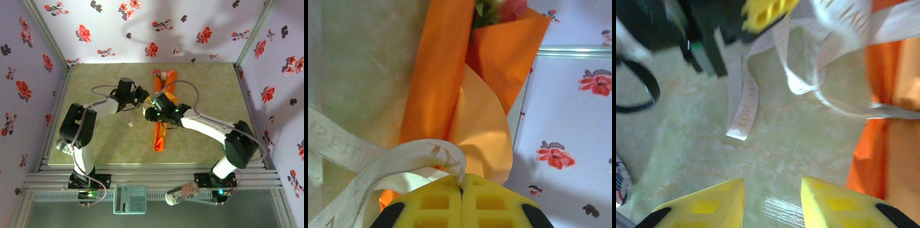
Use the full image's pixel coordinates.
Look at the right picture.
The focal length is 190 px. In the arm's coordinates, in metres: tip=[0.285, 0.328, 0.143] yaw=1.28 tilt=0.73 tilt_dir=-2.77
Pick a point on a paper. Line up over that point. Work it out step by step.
Paper: pixel (882, 156)
Going straight down, the gripper lands at: (828, 158)
Gap right in the image ≈ 0.050 m
Gap up in the image ≈ 0.010 m
Image right, in the arm's axes = (cos(yaw), sin(yaw)) = (cos(1.28), sin(1.28)) = (0.287, 0.958)
Image up, in the arm's axes = (-sin(yaw), cos(yaw)) = (-0.958, 0.287)
Move = gap right × image right + gap up × image up = 0.050 × (0.287, 0.958) + 0.010 × (-0.958, 0.287) = (0.005, 0.051) m
New position = tip + move = (0.285, 0.328) + (0.005, 0.051) = (0.290, 0.379) m
Distance to move = √(0.005² + 0.051²) = 0.051 m
Lined up before the move (within 0.02 m)? 0.051 ≥ 0.02, so no
